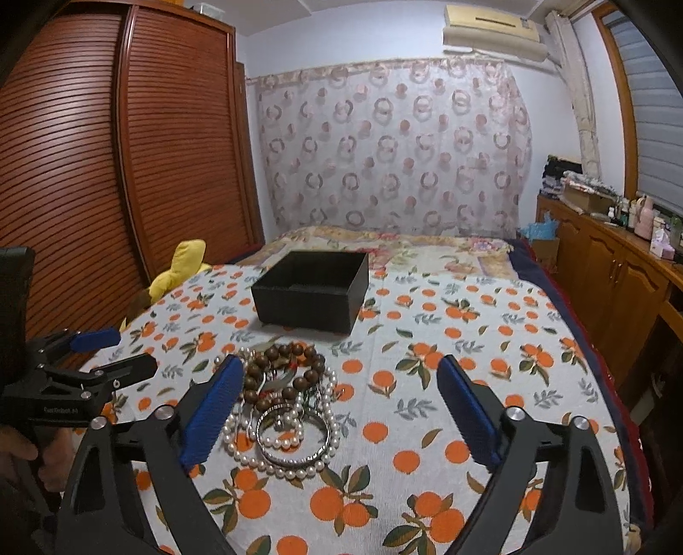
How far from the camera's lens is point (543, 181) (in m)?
1.561

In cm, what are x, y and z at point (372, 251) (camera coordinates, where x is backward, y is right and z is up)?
(-131.7, 16.3, 18.7)

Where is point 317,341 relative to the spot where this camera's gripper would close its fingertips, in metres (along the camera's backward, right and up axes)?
(-0.177, -0.027, -0.026)

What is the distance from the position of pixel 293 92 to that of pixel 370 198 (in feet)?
3.919

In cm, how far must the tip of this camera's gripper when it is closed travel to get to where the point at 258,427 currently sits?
11.8

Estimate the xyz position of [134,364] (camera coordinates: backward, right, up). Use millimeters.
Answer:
(-131, -137, -51)

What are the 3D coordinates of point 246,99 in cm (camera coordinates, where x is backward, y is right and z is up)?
(-186.3, -86.0, 175.0)

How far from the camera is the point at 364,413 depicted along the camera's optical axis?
212 mm

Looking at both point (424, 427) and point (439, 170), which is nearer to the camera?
point (424, 427)

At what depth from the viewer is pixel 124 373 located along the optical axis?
0.389 ft

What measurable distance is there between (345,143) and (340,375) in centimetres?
209.9

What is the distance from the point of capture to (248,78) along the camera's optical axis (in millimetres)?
1775

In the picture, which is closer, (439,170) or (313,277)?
(313,277)

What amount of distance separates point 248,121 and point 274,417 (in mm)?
2450

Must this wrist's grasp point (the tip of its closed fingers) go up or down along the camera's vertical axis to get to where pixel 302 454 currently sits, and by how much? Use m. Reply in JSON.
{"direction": "down", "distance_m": 0.097}

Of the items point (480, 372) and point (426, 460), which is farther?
point (480, 372)

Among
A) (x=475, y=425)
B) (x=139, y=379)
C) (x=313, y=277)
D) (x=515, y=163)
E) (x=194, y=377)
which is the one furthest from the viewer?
(x=515, y=163)

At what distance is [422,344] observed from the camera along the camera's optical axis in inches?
11.13

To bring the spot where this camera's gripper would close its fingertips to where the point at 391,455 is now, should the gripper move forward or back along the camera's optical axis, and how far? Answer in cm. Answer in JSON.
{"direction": "forward", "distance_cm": 4.3}

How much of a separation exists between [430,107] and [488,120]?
48.3cm

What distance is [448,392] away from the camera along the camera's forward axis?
0.097 metres

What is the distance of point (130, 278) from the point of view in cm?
73.5

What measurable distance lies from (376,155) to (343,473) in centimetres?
215.0

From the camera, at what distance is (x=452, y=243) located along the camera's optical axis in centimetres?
132.9

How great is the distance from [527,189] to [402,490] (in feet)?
7.735

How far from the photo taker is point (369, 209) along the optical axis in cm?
214.8

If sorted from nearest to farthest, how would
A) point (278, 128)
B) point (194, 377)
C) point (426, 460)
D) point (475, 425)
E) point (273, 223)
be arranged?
1. point (475, 425)
2. point (426, 460)
3. point (194, 377)
4. point (278, 128)
5. point (273, 223)
